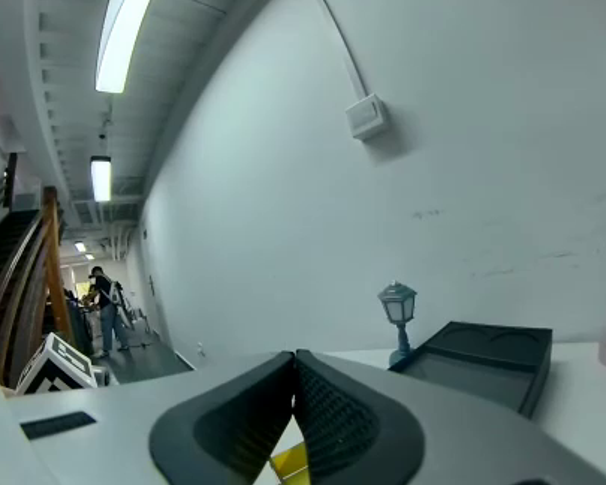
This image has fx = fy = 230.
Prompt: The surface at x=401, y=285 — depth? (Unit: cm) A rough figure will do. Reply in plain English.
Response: The surface at x=401, y=285 has a depth from the camera of 44cm.

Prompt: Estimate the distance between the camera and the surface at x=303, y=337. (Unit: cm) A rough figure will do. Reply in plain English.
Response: The photo places the surface at x=303, y=337 at a depth of 80cm.

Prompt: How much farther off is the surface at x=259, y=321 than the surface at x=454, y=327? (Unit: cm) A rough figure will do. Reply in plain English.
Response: The additional distance from the camera to the surface at x=259, y=321, beyond the surface at x=454, y=327, is 61cm.

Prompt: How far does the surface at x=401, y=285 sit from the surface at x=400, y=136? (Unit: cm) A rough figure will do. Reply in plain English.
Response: The surface at x=400, y=136 and the surface at x=401, y=285 sit about 35cm from each other.

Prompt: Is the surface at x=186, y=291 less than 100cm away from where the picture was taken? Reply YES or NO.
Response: NO

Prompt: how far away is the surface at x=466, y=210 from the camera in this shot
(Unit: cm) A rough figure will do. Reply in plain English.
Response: Along the camera's viewing axis, the surface at x=466, y=210 is 41cm out.

